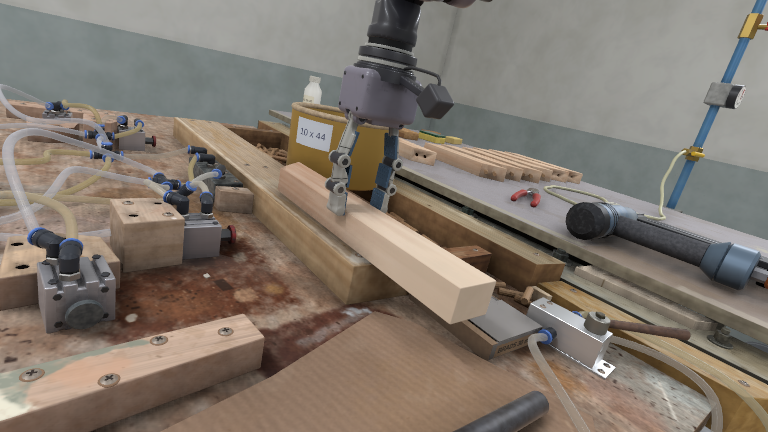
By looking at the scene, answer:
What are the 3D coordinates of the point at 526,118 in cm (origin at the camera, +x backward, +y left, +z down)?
(-284.8, -99.5, -68.1)

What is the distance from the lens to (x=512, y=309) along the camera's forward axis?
0.47m

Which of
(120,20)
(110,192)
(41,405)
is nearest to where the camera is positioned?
(41,405)

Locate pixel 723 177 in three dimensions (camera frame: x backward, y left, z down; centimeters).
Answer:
(-202.2, -168.3, -19.1)

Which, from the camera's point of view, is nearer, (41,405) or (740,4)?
(41,405)

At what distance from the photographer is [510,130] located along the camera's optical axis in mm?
2950

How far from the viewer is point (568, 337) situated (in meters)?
0.43

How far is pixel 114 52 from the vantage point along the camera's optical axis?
2088mm

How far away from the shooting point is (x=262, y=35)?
2489 mm

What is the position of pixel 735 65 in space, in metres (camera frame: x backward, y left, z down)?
(-1.119, -0.964, -0.413)

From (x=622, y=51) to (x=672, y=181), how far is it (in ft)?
2.64

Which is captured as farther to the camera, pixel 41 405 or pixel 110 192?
pixel 110 192

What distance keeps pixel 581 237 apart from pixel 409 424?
1.604 feet

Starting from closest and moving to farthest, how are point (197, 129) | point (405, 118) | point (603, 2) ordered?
point (405, 118) < point (197, 129) < point (603, 2)

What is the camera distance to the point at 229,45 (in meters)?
2.40

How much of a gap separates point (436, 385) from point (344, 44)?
9.321 feet

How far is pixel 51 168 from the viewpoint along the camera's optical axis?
25.30 inches

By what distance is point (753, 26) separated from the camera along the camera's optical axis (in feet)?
3.56

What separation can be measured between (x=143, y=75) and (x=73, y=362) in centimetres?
239.1

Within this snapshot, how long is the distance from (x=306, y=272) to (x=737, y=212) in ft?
7.71

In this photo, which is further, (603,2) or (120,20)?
(603,2)

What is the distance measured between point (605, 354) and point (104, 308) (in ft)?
1.63

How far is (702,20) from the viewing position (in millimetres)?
2071
